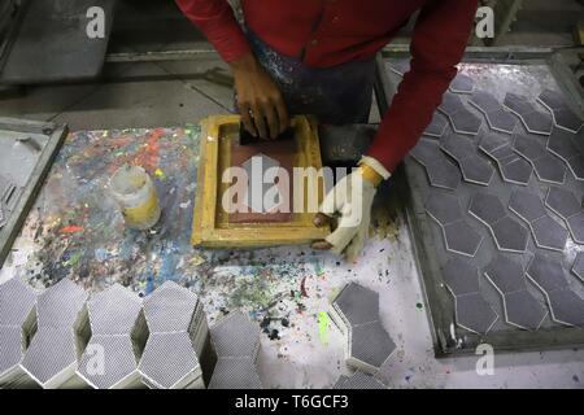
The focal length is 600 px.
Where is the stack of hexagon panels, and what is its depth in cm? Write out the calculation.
Pixel: (174, 339)
Edge pixels: (174, 283), (174, 388)
Apparent span = 388 - 283 = 105 px
Real span ≈ 15.6 cm
Depth = focal length * real span / apparent span = 600 * 15.6 / 105 = 89.1 cm
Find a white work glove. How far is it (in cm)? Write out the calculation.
Pixel: (351, 209)
Edge pixels: (332, 252), (371, 157)
Apparent span = sqrt((371 - 332)^2 + (252 - 157)^2) = 103 px
Real span ≈ 17.8 cm
Depth = focal length * real span / apparent span = 600 * 17.8 / 103 = 103.7 cm
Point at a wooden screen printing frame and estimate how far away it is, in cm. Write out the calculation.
Pixel: (213, 187)
Edge pixels: (196, 189), (323, 192)
Apparent span = sqrt((323 - 196)^2 + (192 - 189)^2) = 127 px
Real span ≈ 22.8 cm
Depth = focal length * real span / apparent span = 600 * 22.8 / 127 = 107.7 cm
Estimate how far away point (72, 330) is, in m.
0.935
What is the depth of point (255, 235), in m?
1.063
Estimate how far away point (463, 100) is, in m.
1.379
